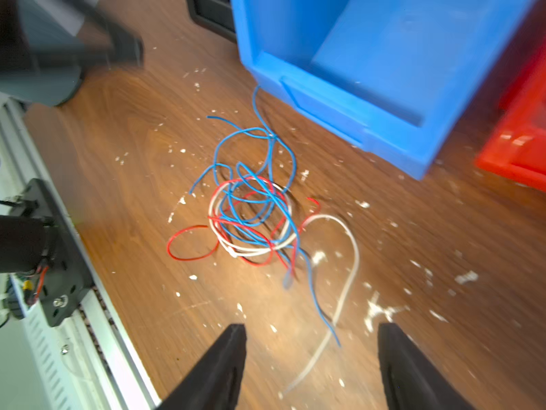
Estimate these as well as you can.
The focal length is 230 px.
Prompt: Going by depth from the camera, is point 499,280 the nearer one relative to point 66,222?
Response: Yes.

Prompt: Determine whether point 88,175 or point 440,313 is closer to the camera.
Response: Point 440,313.

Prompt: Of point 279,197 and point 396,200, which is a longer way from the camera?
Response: Point 279,197.

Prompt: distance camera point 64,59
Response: 137 mm.

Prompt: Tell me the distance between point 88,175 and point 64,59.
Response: 238 mm.

